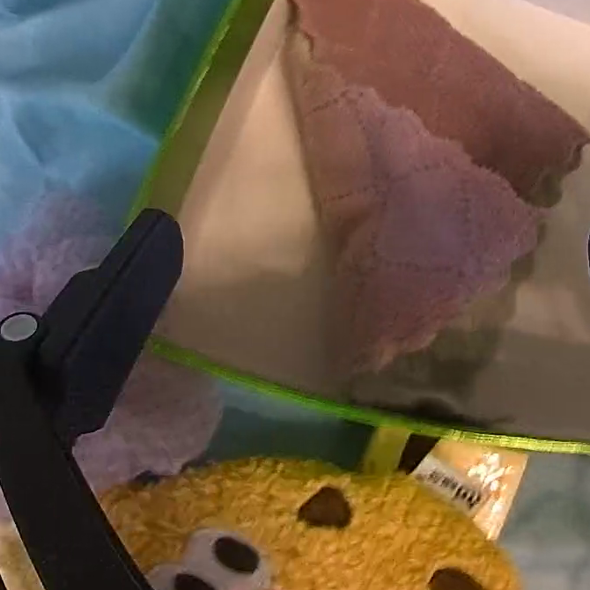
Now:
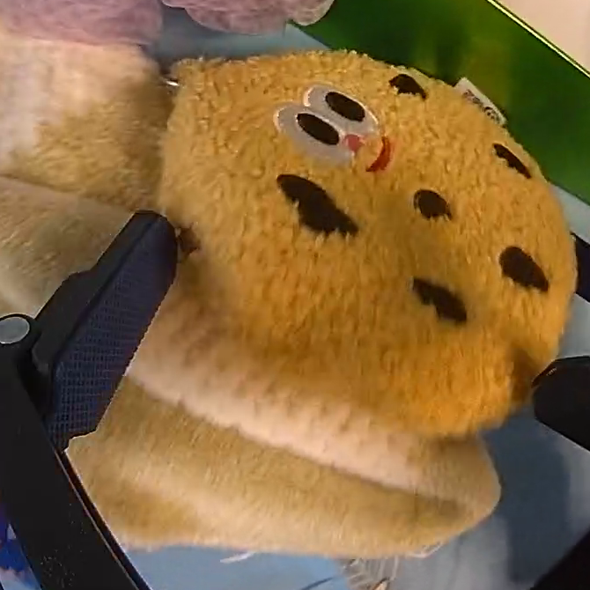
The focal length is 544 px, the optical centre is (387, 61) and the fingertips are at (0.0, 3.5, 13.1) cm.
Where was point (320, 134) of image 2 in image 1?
out of view
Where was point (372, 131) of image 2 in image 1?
[263, 585]
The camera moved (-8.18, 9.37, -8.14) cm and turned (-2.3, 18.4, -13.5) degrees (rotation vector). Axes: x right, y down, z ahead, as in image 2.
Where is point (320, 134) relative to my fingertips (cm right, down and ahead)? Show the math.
Match in image 1: out of view, so can't triangulate
Depth by eye ≈ 14.1 cm
Right of the camera = (x - centre x) * depth / focal length = (320 - 387) * 14.1 / 544 = -1.7 cm
Down from the camera = (y - centre y) * depth / focal length = (134 - 61) * 14.1 / 544 = 1.9 cm
From the fingertips = (right, down, depth) - fingertips = (-1.7, 1.9, 14.1) - (0.0, 3.5, 13.1) = (-1.7, -1.6, 1.0) cm
If I closed now, would that point be between the fingertips? maybe
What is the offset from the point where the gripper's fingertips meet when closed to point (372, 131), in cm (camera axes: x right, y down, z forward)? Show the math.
Match in image 1: (263, 585)
Lens distortion: too large to triangulate
Depth by eye ≈ 15.1 cm
Right of the camera = (x - centre x) * depth / focal length = (372 - 387) * 15.1 / 544 = -0.4 cm
Down from the camera = (y - centre y) * depth / focal length = (131 - 61) * 15.1 / 544 = 1.9 cm
From the fingertips = (right, down, depth) - fingertips = (-0.4, 1.9, 15.1) - (0.0, 3.5, 13.1) = (-0.4, -1.6, 2.0) cm
If I closed now, would that point be between the fingertips? no
